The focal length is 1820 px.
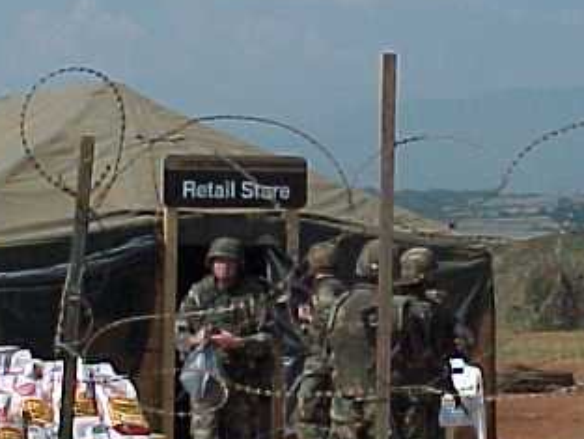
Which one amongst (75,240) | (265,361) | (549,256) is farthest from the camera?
(549,256)

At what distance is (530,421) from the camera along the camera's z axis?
15985 millimetres

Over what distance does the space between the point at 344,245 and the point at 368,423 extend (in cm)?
407

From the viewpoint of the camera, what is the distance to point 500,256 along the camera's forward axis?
23.1m

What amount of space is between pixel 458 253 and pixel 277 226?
1.73m

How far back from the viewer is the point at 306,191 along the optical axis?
476 inches

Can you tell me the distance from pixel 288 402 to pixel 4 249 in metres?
2.12

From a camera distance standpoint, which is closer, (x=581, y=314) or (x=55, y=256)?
(x=55, y=256)

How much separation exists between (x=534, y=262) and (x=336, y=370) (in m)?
16.8

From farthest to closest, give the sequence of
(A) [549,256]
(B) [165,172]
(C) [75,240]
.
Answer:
(A) [549,256], (B) [165,172], (C) [75,240]

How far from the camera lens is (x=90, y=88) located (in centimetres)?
1488

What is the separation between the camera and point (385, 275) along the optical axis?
173 inches

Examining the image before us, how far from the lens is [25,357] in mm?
11208

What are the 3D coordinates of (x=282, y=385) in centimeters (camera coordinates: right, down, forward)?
(-6, 106, 1167)

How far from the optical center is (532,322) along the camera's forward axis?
24120 mm

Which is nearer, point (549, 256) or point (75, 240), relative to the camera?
point (75, 240)

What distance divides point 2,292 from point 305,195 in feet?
6.80

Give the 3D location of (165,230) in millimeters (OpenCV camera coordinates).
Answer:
(-841, 75, 12111)

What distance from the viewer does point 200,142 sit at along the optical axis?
1403 cm

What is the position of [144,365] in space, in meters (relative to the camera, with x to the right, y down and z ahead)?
(-0.99, 0.97, 12.19)

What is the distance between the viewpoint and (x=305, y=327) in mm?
10251

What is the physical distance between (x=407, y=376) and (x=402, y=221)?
5180 mm
